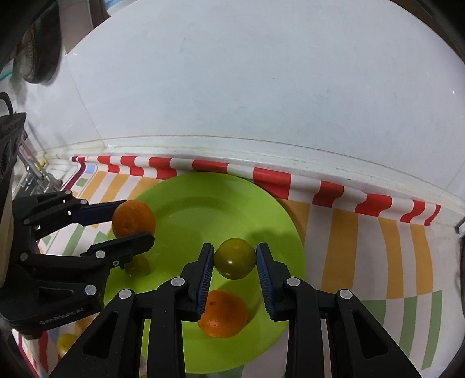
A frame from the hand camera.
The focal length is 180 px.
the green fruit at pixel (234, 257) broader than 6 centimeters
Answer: No.
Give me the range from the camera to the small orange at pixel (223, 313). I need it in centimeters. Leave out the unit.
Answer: 11.0
